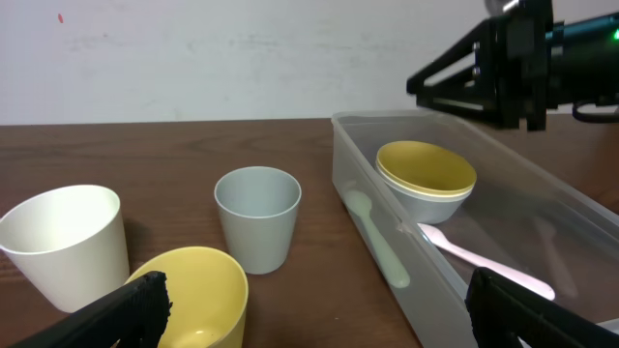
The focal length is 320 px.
Operator: Please tell me the depth of pixel (464, 123) as seen from the camera. Answer in mm. Roughly is fine. Leave out the unit.
Robot: 403
Operator: As seen in the photo, which lies farther from the camera: pixel (38, 119) or pixel (562, 139)?
Robot: pixel (562, 139)
Operator: If I'm looking through this camera, how far away is pixel (597, 92) in mm? Roughly is fine. Leave out the unit.
Robot: 207
Operator: pixel (474, 30) or pixel (590, 223) nearer to camera
Robot: pixel (474, 30)
Operator: What's the range from the camera to pixel (232, 201) in mm? Roughly is fine. Leave out the unit.
Robot: 306
Operator: need distance pixel (38, 119) to pixel (590, 223)
Answer in mm. Roughly is fine. Leave out the unit.
Robot: 755
